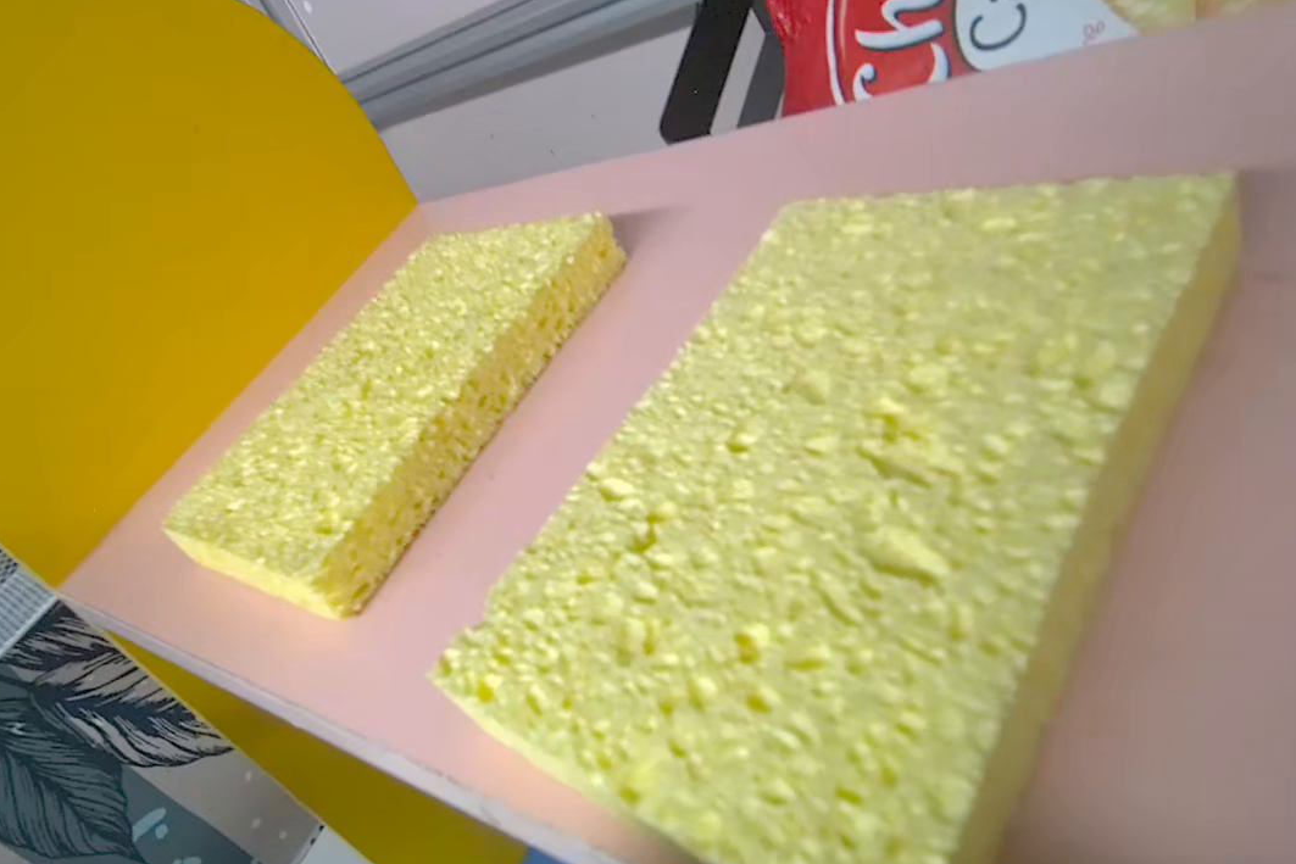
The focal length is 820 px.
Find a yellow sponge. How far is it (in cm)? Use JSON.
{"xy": [774, 641], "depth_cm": 10.3}
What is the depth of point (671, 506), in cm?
13.0
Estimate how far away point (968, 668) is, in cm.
9.0
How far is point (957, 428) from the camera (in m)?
0.113
